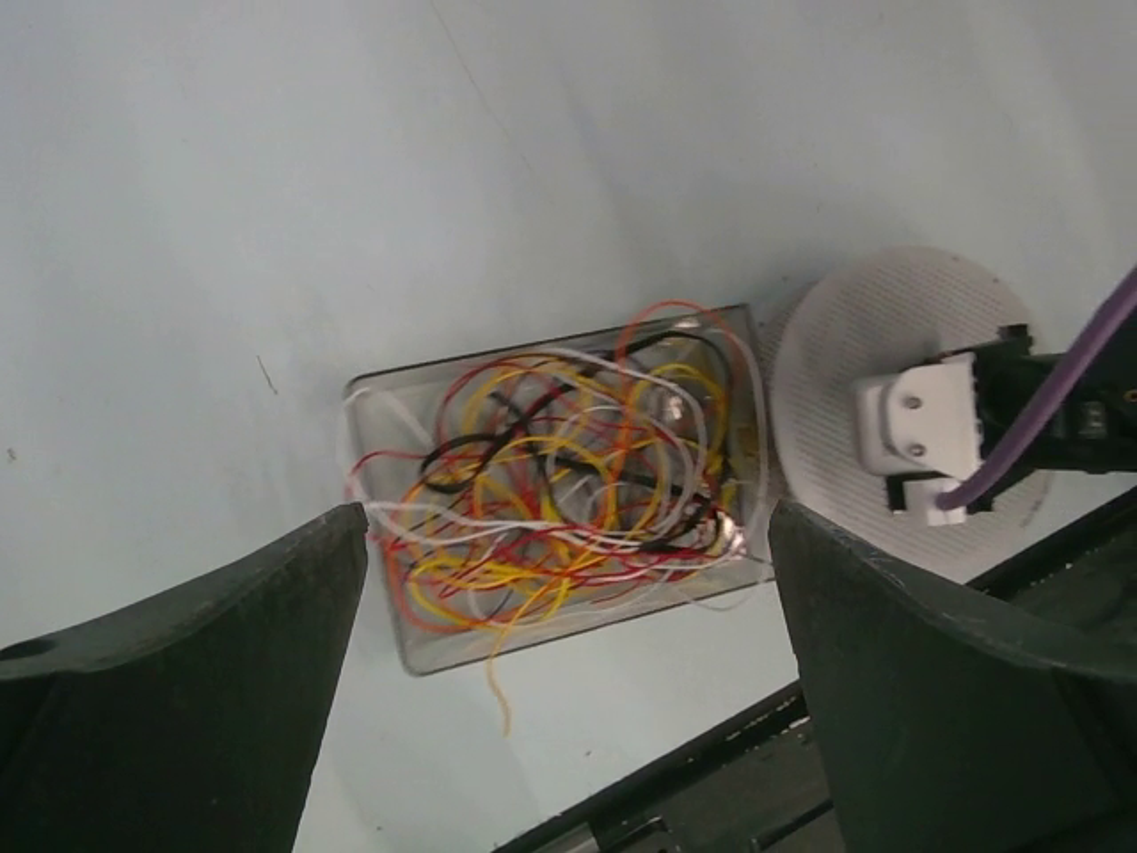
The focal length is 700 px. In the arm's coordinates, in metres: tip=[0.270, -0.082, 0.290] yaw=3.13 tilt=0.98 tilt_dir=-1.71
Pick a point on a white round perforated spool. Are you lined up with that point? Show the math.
White round perforated spool: pixel (901, 306)
Spot straight below the gripper: (490, 499)
Offset right in the image ≈ 0.243 m
Offset up in the image ≈ 0.114 m
Image right, in the arm's axes = (cos(yaw), sin(yaw)) = (cos(3.13), sin(3.13)) = (-1.000, 0.012)
Image up, in the arm's axes = (-sin(yaw), cos(yaw)) = (-0.012, -1.000)
Move = offset right × image right + offset up × image up = 0.243 × (-1.000, 0.012) + 0.114 × (-0.012, -1.000) = (-0.244, -0.111) m
Goal = tip + move = (0.270, -0.082) + (-0.244, -0.111) = (0.026, -0.193) m
Length of the move = √((-0.244)² + (-0.111)²) = 0.268 m
Lined up (within 0.02 m)? 0.268 ≥ 0.02, so no
